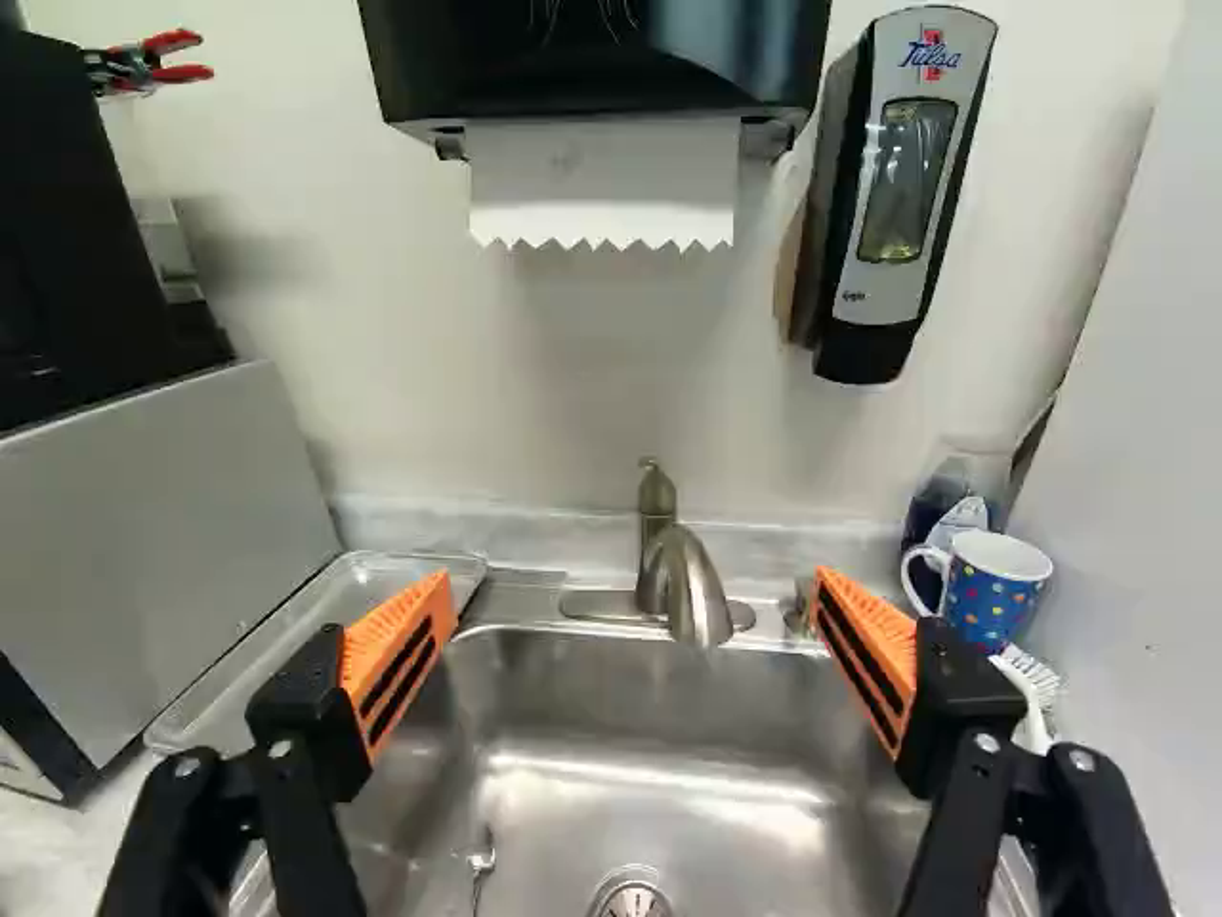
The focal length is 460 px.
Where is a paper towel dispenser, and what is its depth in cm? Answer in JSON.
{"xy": [455, 62], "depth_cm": 28.4}
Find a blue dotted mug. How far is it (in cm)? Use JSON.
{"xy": [995, 577], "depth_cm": 45.7}
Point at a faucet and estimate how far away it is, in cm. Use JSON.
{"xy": [680, 591], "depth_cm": 36.3}
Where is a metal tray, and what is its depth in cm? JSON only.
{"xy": [358, 581], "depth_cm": 67.3}
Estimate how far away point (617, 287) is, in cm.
53.9
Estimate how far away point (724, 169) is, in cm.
32.0
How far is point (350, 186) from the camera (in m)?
0.521
